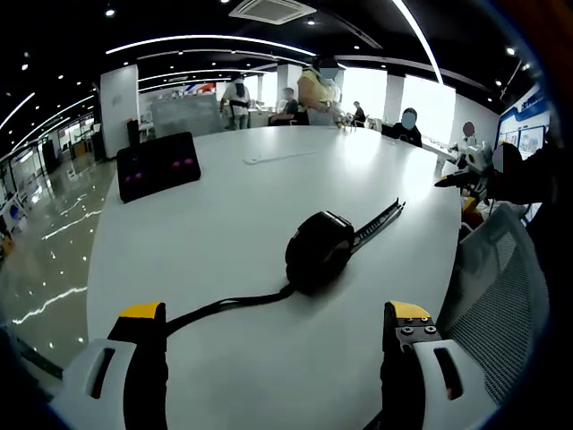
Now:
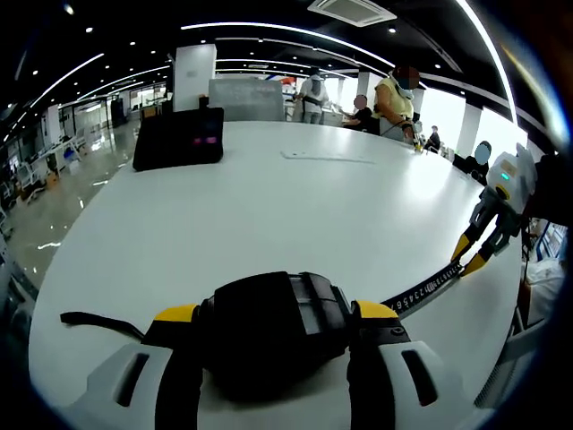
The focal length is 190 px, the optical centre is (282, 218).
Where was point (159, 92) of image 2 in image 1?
[85, 125]
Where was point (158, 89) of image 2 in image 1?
[84, 122]
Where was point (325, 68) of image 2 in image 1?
[243, 68]
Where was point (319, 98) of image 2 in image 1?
[244, 100]
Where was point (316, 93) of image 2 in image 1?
[241, 96]
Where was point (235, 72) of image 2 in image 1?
[156, 89]
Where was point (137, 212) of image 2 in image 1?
[159, 233]
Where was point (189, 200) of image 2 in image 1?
[200, 212]
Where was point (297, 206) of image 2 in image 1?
[281, 196]
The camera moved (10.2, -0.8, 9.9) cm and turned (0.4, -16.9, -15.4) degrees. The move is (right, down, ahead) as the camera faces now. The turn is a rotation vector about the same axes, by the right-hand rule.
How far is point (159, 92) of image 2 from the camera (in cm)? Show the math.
Match in image 1: (85, 125)
Lens distortion: too large to triangulate
Depth ≈ 374.9 cm
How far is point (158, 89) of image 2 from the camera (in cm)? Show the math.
Match in image 1: (84, 122)
Lens distortion: too large to triangulate
Depth ≈ 368.7 cm
